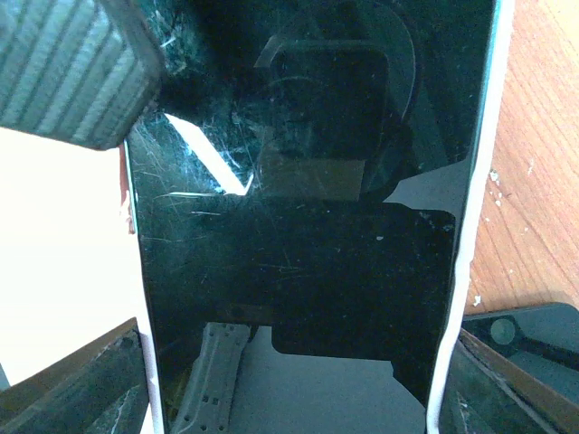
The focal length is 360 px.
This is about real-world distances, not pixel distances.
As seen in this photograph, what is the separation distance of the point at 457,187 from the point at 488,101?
1.7 centimetres

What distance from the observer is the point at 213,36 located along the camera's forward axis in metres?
0.070

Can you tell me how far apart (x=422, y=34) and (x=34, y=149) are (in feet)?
0.771

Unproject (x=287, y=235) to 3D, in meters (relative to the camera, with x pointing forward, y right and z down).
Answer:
(0.081, 0.000, 0.005)

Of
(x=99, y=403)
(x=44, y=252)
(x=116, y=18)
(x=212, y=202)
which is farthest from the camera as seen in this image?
(x=44, y=252)

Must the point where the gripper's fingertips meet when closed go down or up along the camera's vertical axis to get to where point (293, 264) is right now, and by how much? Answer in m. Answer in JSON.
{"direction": "up", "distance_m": 0.021}

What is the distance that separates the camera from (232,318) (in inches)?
3.35

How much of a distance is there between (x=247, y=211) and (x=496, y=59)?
5.7cm

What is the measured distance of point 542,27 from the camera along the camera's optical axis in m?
0.237

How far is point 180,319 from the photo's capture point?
8.4cm

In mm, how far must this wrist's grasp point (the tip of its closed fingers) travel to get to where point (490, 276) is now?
176

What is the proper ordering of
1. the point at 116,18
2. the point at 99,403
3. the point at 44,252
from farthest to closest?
the point at 44,252, the point at 99,403, the point at 116,18

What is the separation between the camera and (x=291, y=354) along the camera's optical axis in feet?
0.285

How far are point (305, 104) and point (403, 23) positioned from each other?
0.024 metres

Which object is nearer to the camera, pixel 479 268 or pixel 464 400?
pixel 464 400

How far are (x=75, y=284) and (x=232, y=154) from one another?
0.183m

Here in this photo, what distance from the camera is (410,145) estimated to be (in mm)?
74

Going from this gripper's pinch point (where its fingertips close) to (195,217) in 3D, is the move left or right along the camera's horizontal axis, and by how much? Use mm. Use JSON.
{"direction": "left", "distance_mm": 23}

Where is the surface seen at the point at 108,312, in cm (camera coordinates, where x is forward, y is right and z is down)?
(20.8, -10.7, 5.8)

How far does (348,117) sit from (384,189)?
0.68 inches

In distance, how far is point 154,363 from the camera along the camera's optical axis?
78 mm

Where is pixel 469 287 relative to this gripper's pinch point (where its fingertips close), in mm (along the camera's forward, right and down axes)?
(123, 111, 13)

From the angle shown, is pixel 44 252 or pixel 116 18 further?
pixel 44 252

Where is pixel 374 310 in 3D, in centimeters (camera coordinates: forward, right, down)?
(8.1, 2.0, 2.2)

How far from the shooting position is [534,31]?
0.237m

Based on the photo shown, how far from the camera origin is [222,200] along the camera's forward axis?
8.0 centimetres

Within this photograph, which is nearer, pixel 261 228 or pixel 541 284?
pixel 261 228
